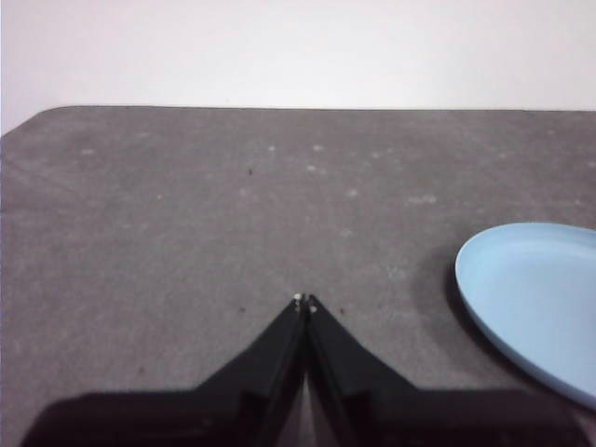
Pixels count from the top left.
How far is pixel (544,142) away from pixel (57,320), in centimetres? 67.2
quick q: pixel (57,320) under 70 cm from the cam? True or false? true
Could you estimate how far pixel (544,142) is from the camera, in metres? 0.650
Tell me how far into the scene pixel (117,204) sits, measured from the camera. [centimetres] 42.8
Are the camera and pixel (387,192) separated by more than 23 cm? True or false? true
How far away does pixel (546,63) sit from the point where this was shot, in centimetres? 76.7
